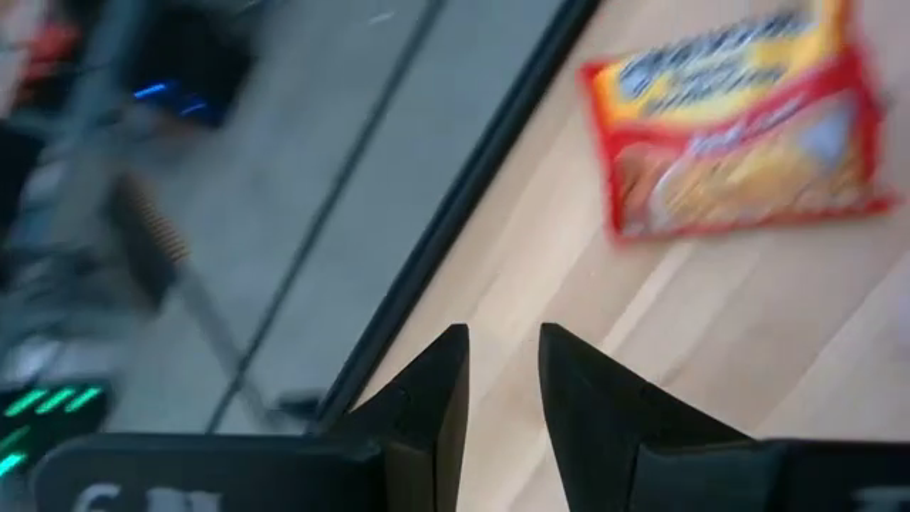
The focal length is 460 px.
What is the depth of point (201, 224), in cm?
249.7
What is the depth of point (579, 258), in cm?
32.4
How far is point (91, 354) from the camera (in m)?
3.022
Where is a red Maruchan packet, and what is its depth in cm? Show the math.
Pixel: (737, 111)
Endpoints: (720, 31), (756, 225)
Apparent span = sqrt((756 - 720)**2 + (225 - 31)**2) = 197 px
Real span ~ 10.7 cm
Distance = focal length * real span / apparent span = 460 * 10.7 / 197 = 25.0 cm
